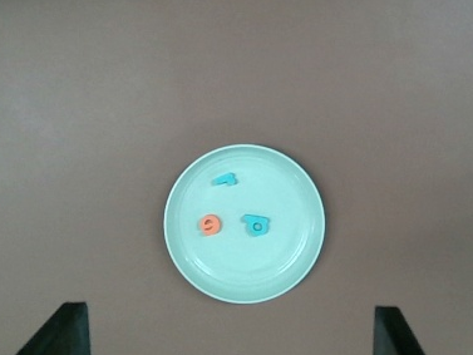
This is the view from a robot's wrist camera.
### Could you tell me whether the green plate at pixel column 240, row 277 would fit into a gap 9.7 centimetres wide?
no

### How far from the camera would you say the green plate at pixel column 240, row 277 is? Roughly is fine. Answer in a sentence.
The green plate at pixel column 240, row 277 lies at roughly 0.62 metres from the camera.

